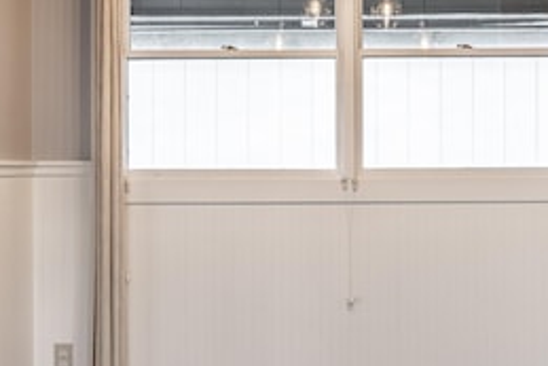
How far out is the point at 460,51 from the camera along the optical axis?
15.0 ft

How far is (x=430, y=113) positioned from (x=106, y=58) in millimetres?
1456

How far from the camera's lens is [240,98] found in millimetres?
4652

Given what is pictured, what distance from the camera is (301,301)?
4.52 meters

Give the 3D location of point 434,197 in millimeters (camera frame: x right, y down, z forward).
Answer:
(719, 66, 4476)

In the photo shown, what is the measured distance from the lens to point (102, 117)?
4396 millimetres

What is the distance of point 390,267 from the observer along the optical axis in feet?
14.7

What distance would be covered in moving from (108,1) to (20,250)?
114 cm

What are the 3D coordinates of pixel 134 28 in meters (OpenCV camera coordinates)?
(-0.64, -0.71, 4.68)

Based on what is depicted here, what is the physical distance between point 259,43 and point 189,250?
1.00m

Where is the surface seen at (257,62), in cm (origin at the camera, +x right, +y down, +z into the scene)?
(-8, -55, 464)

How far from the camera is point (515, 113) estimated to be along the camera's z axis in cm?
455

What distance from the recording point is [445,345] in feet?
14.7

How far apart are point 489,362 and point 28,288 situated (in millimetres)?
2066

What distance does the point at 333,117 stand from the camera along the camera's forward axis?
15.1 ft

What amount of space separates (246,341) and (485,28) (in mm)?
1787

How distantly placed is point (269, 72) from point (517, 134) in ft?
3.82

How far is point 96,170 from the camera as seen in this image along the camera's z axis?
4.40m
